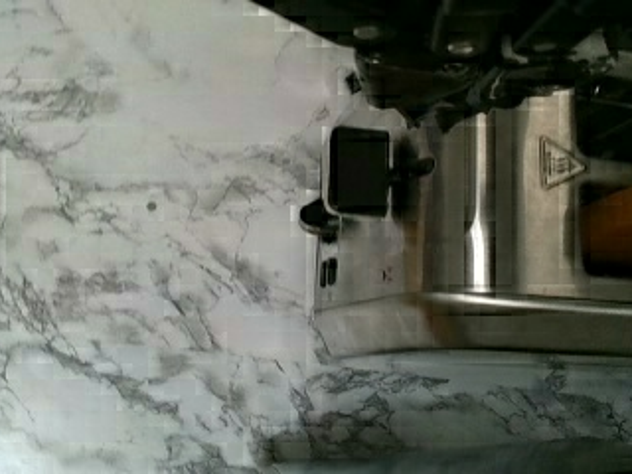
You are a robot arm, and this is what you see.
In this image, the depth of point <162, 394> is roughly 36.9 centimetres.
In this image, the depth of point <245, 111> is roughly 41.1 centimetres.
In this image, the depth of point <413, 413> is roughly 40.6 centimetres.
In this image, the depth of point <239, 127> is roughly 40.8 centimetres.
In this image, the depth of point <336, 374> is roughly 39.8 centimetres.
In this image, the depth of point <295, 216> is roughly 40.8 centimetres.
